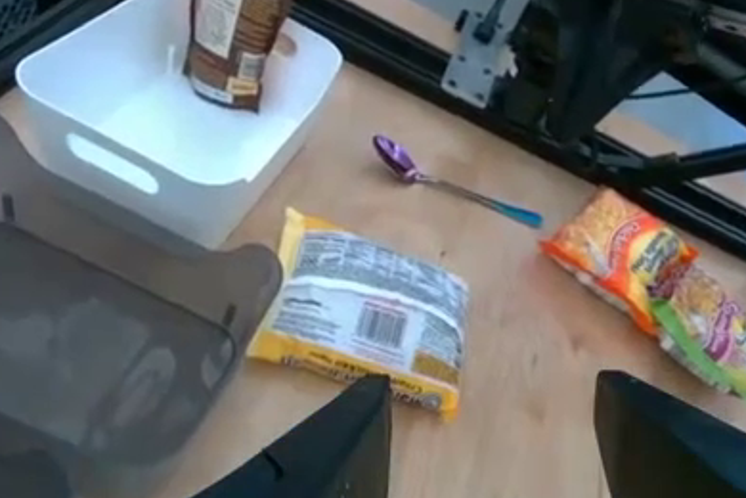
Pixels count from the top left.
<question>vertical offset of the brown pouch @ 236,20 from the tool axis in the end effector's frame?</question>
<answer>up: 0.083 m</answer>
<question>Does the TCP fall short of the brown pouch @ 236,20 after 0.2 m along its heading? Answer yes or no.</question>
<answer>yes</answer>
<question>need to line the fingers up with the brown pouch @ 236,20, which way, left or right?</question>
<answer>left</answer>
